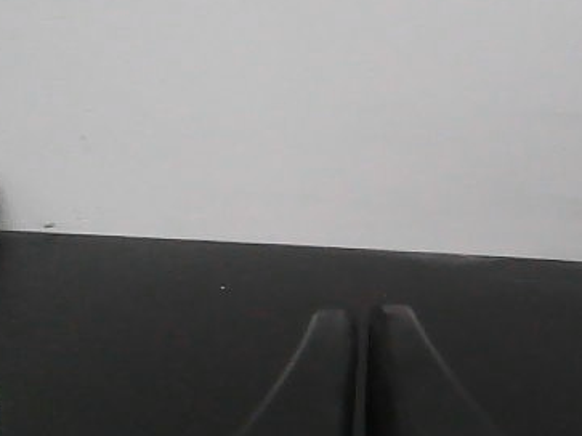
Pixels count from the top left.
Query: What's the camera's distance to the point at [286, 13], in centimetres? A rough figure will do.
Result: 81
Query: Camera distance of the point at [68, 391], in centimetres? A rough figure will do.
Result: 61
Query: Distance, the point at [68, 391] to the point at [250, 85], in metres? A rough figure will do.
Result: 0.38
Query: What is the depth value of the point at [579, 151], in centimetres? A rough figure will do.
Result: 84
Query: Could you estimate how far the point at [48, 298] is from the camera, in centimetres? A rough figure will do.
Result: 75
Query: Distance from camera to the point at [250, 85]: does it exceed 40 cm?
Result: yep
